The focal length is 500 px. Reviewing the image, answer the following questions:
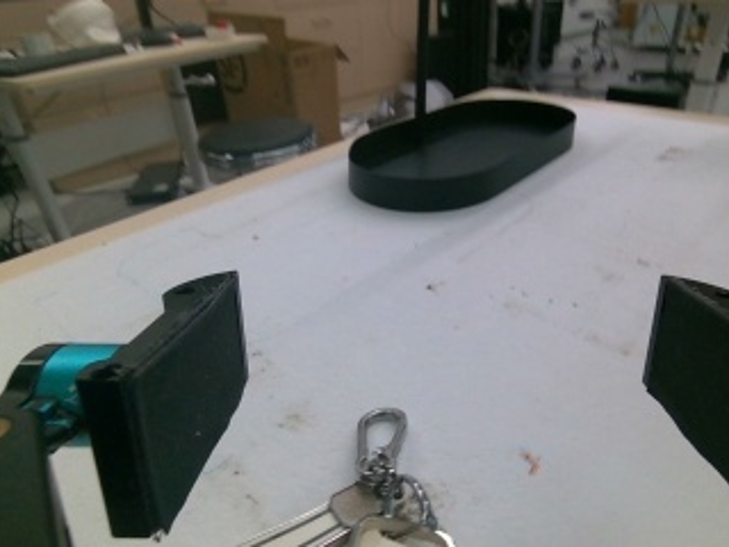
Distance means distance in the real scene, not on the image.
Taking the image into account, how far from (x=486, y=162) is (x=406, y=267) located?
21.7 centimetres

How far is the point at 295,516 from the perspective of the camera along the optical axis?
191mm

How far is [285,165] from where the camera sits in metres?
0.605

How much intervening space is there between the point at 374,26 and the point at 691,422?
3.308 meters

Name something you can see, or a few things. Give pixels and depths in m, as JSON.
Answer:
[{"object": "keys", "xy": [374, 502], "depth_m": 0.188}]

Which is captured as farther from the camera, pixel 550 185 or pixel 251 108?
pixel 251 108

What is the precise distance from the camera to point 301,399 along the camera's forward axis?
0.243m

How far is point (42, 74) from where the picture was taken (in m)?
1.247

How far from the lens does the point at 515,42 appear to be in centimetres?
337.4

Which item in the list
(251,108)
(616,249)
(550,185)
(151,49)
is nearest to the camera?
(616,249)

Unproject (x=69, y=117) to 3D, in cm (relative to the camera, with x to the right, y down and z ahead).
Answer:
(-112.0, -59.6, 195.1)

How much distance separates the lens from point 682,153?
488 millimetres

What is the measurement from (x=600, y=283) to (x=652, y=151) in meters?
0.281

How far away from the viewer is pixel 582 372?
241 mm

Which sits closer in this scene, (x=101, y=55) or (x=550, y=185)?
(x=550, y=185)

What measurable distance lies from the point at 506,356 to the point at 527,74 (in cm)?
366.5

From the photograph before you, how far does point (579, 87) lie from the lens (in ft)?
10.416

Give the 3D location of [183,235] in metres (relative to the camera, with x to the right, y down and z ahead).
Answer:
(-0.145, -0.030, 0.408)
